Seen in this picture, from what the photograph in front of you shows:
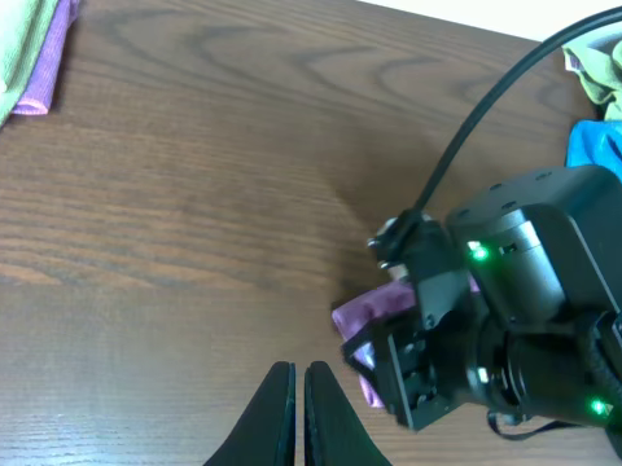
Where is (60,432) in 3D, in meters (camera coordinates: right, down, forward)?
(-0.189, 0.150, 0.307)

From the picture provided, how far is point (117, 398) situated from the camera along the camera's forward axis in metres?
0.324

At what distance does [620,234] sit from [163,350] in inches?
12.40

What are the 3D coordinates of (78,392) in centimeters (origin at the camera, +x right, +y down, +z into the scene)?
(-18.0, 12.4, 31.7)

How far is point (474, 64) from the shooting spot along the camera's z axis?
53.8cm

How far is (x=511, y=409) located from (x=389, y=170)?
28.5 centimetres

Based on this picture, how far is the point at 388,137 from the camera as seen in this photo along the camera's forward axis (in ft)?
1.533

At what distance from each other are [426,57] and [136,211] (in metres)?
0.384

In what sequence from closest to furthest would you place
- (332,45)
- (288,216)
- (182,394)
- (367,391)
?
(182,394) → (367,391) → (288,216) → (332,45)

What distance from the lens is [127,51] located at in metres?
0.401

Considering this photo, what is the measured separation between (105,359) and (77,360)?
0.021 meters

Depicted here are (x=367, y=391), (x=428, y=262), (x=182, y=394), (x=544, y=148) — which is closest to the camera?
(x=428, y=262)

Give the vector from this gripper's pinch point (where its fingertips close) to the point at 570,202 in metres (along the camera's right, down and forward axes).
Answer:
(0.100, -0.045, 0.063)

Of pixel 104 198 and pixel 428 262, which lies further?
pixel 104 198

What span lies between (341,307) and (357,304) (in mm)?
15

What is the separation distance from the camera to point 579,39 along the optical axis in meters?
0.591

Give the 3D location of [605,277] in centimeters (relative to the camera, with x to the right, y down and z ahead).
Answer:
(11.0, 1.7, 16.0)

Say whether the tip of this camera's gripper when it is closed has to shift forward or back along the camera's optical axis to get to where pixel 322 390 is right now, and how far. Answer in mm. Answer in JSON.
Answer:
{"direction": "back", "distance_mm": 18}

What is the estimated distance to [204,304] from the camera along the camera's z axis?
1.189ft

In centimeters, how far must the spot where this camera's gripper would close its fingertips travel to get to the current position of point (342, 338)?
30.5

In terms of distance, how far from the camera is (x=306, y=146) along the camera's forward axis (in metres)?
0.433

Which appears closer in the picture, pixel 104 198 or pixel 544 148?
pixel 104 198

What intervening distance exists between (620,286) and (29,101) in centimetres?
40.7

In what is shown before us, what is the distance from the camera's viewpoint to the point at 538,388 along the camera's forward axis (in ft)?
0.650

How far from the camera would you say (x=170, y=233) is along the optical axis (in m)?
0.369

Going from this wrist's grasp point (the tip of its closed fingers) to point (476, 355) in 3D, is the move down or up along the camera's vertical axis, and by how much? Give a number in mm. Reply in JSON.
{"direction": "down", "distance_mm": 32}

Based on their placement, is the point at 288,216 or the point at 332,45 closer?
the point at 288,216
